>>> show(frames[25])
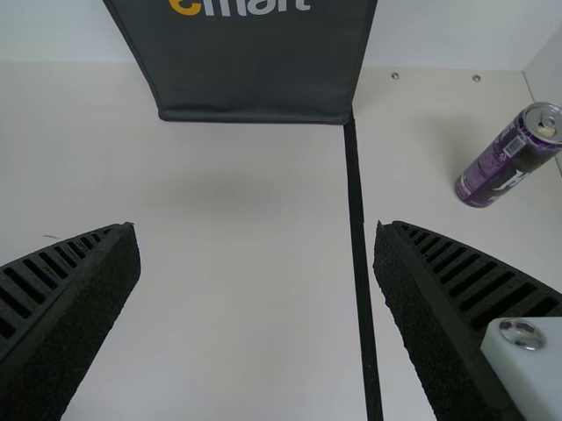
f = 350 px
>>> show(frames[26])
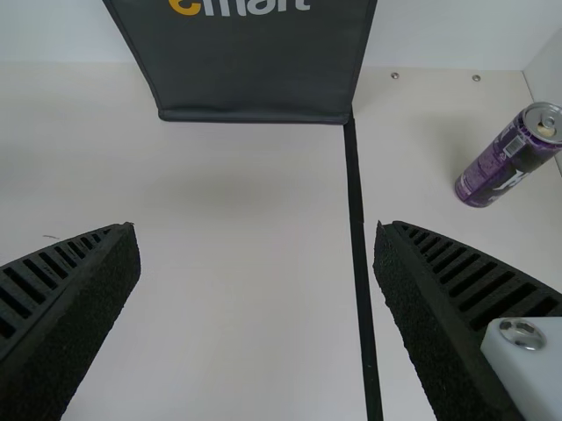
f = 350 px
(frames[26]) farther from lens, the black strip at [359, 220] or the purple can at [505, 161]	the black strip
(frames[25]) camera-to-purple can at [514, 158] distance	15 inches
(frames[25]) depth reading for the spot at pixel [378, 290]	17 inches
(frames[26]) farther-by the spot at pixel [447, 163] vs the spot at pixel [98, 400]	6 inches
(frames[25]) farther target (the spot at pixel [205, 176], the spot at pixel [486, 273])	the spot at pixel [205, 176]
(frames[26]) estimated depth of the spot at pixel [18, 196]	19 inches
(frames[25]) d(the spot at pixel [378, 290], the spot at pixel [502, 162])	8 inches
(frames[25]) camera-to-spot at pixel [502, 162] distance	16 inches
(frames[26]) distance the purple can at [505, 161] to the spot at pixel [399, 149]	6 inches
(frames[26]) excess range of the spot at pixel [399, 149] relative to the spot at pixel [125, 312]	4 inches
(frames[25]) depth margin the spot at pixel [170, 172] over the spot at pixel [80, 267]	16 inches
